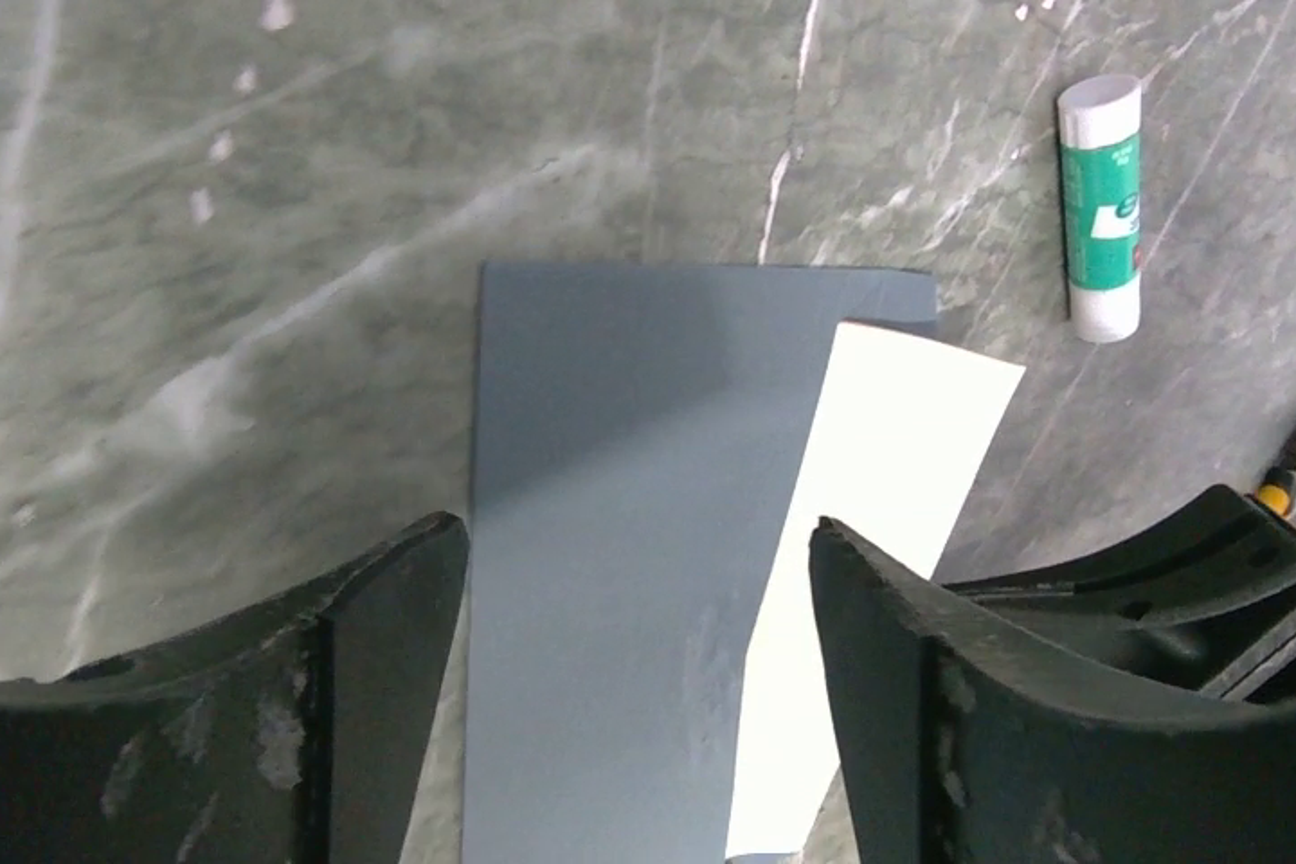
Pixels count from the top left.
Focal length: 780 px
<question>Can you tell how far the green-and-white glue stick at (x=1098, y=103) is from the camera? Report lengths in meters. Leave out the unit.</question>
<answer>0.204</answer>
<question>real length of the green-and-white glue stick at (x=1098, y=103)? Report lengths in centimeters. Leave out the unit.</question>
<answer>8.1</answer>
